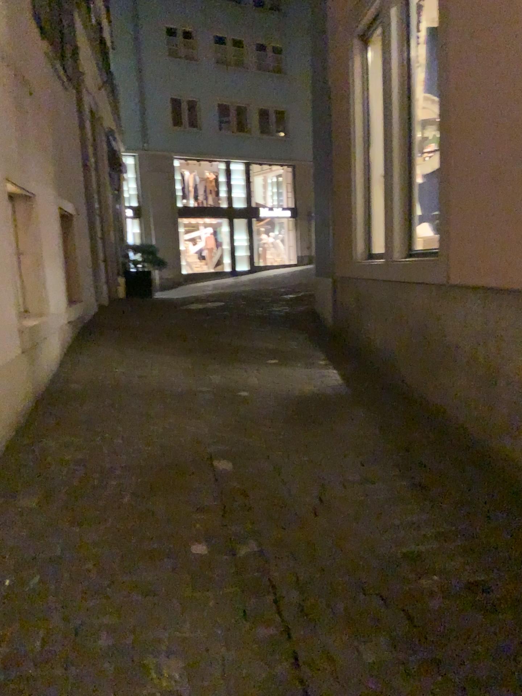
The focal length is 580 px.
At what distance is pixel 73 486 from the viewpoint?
2.92m

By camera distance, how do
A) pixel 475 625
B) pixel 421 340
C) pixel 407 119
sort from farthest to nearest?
pixel 407 119
pixel 421 340
pixel 475 625

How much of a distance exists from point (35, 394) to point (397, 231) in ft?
9.72

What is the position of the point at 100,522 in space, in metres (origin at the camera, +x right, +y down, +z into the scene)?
(-0.71, 0.82, 2.60)

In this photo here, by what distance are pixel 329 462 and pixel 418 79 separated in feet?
9.56

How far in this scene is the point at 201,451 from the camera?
10.9 ft

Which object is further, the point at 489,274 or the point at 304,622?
the point at 489,274

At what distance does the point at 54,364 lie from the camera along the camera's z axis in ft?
16.1

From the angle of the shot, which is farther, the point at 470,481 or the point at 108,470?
the point at 108,470

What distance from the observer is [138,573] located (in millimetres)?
2221

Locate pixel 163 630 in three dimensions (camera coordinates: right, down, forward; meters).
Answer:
(-0.32, 0.96, 1.92)

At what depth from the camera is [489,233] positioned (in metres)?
2.91

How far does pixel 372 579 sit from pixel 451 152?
2.39m

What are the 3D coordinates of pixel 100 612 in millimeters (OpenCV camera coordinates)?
(-554, 944, 2012)

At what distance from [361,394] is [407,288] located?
82cm

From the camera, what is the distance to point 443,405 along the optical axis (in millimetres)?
3512

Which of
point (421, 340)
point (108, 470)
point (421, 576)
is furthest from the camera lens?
point (421, 340)

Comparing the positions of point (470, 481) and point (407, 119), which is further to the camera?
point (407, 119)

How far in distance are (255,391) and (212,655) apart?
2602 millimetres

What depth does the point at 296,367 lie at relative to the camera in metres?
4.91

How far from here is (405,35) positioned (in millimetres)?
4414

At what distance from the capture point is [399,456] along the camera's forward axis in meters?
3.12

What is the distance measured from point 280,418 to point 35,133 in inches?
119
